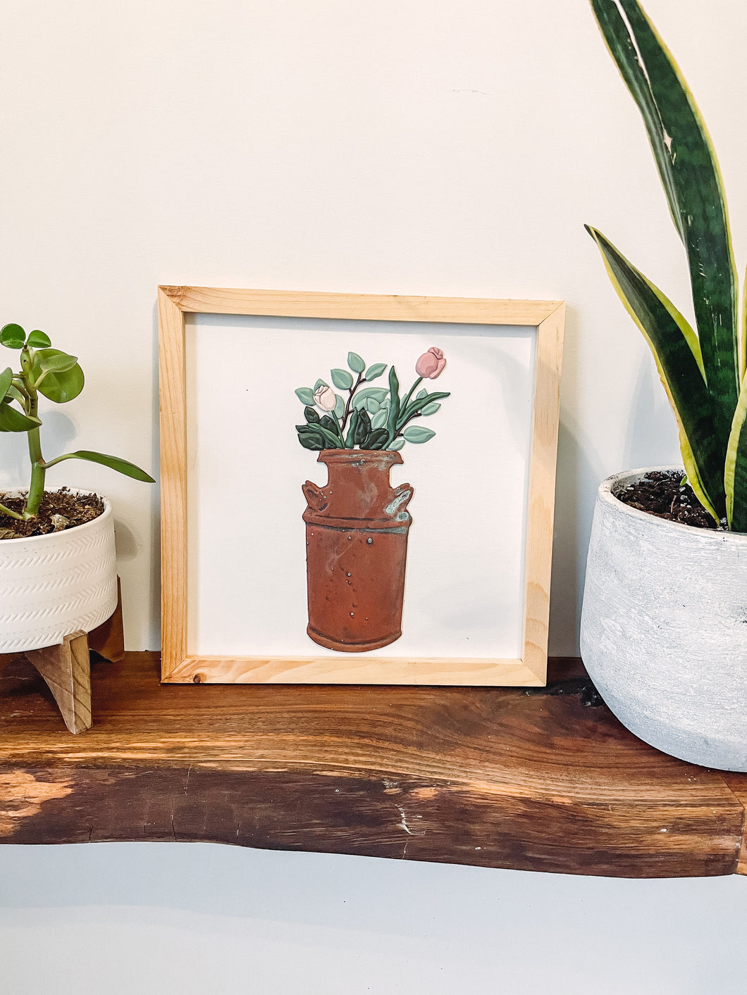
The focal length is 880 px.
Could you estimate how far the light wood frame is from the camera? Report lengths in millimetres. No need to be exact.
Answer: About 724 millimetres.
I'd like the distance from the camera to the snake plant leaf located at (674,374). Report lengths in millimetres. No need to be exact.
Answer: About 618 millimetres.
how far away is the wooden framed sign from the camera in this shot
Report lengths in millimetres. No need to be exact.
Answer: About 744 millimetres.
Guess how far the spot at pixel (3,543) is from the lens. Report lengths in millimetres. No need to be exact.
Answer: About 640 millimetres.
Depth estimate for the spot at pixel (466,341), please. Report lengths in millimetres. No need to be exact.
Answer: About 736 millimetres.
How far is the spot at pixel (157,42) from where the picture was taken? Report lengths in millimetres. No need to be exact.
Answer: About 710 millimetres.
